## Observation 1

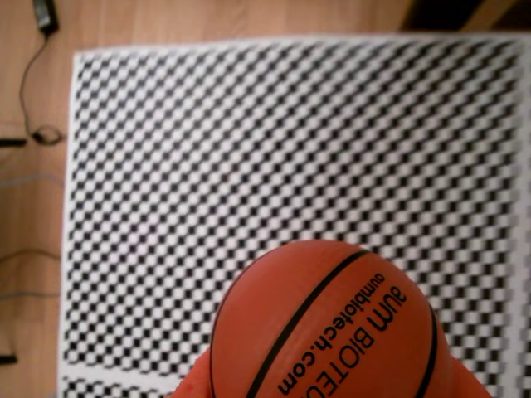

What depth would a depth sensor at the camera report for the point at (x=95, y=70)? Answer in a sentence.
The estimated depth of the point at (x=95, y=70) from the camera is 196 millimeters.
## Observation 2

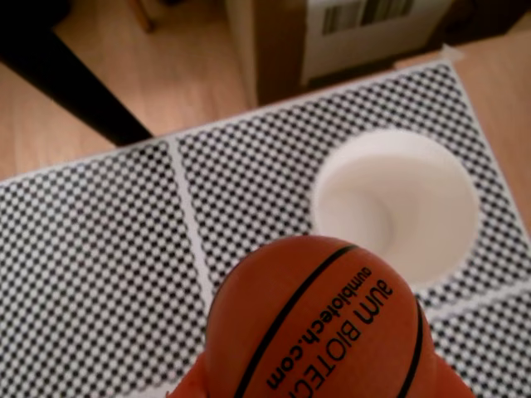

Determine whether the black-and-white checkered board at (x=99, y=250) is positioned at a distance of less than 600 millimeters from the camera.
Yes
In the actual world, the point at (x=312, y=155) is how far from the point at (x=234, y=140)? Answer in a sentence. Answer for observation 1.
A string stretched from the point at (x=312, y=155) to the point at (x=234, y=140) would measure 50 millimeters.
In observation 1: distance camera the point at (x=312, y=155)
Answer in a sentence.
The point at (x=312, y=155) lies at roughly 175 millimeters from the camera.
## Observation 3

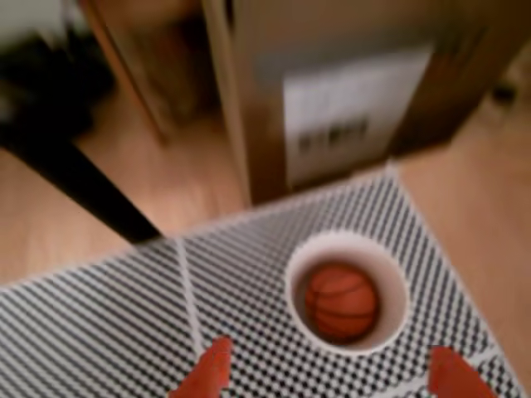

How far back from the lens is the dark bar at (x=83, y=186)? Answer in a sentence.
Along the camera's viewing axis, the dark bar at (x=83, y=186) is 240 millimeters out.
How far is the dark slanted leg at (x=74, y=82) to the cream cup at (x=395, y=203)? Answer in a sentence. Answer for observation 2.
Taking depth into account, the dark slanted leg at (x=74, y=82) and the cream cup at (x=395, y=203) are 242 millimeters apart.
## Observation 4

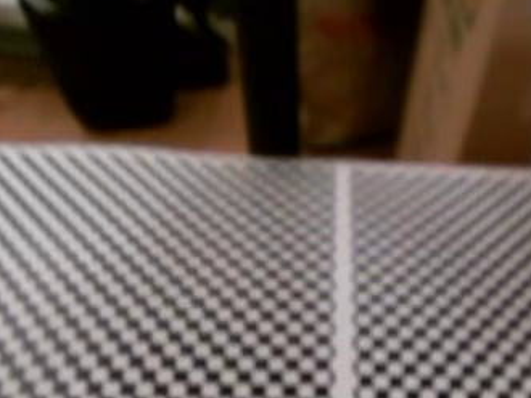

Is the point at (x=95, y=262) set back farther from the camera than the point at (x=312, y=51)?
No
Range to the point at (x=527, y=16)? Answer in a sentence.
From the look of it, the point at (x=527, y=16) is 408 millimeters from the camera.
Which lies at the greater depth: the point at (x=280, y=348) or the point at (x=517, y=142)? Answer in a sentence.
Given the point at (x=280, y=348) and the point at (x=517, y=142), the farther one from the lens is the point at (x=517, y=142).
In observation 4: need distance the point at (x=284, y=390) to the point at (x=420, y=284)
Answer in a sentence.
The distance separating the point at (x=284, y=390) and the point at (x=420, y=284) is roughly 87 millimeters.
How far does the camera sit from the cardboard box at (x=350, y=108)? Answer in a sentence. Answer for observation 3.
In camera coordinates, the cardboard box at (x=350, y=108) has a depth of 458 millimeters.
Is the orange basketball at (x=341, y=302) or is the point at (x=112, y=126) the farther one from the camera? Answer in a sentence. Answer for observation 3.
Comparing the point at (x=112, y=126) and the orange basketball at (x=341, y=302), the more distant object is the point at (x=112, y=126).
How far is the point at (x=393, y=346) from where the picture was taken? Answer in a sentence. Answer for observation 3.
The point at (x=393, y=346) lies at roughly 282 millimeters from the camera.
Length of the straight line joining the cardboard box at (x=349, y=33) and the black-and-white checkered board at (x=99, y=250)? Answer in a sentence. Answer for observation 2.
The actual distance between the cardboard box at (x=349, y=33) and the black-and-white checkered board at (x=99, y=250) is close to 428 millimeters.
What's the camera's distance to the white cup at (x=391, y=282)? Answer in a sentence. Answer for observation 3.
The camera depth at the white cup at (x=391, y=282) is 232 millimeters.
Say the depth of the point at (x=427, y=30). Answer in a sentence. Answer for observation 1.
The image puts the point at (x=427, y=30) at a depth of 167 millimeters.
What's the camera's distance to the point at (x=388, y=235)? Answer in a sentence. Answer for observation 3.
The camera depth at the point at (x=388, y=235) is 325 millimeters.
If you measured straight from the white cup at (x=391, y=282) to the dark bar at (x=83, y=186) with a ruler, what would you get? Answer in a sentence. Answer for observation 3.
A string stretched from the white cup at (x=391, y=282) to the dark bar at (x=83, y=186) would measure 263 millimeters.
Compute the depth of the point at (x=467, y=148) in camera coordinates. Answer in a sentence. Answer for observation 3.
The distance between the lens and the point at (x=467, y=148) is 365 millimeters.
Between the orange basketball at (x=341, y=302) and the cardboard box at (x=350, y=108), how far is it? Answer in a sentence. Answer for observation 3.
distance from the cardboard box at (x=350, y=108) to the orange basketball at (x=341, y=302) is roughly 318 millimeters
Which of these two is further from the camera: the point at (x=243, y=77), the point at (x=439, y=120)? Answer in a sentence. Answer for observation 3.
Looking at the point at (x=243, y=77) and the point at (x=439, y=120), the one further back is the point at (x=439, y=120).
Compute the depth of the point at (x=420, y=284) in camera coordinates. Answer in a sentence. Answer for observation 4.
From the lens, the point at (x=420, y=284) is about 265 millimeters away.
